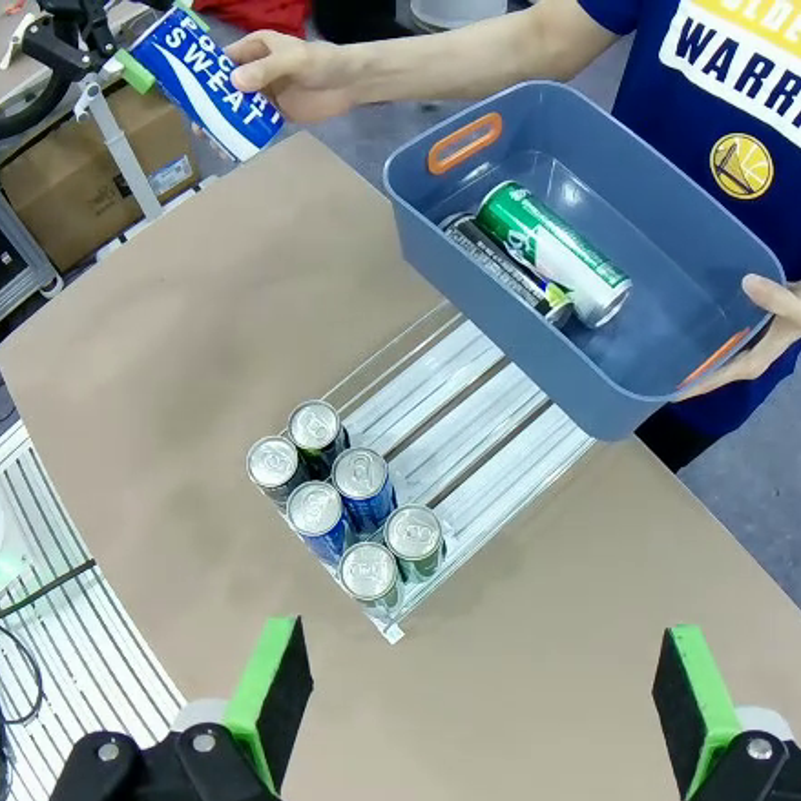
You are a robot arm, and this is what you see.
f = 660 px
As the camera sees it, getting the green can at (535,236) to the blue-and-white can at (190,68) takes a move of 25.5 centimeters to the left, 11.3 centimeters up and 9.7 centimeters back.
From the camera's view, relative to the blue bin at (539,135), the blue-and-white can at (190,68) is on the left.
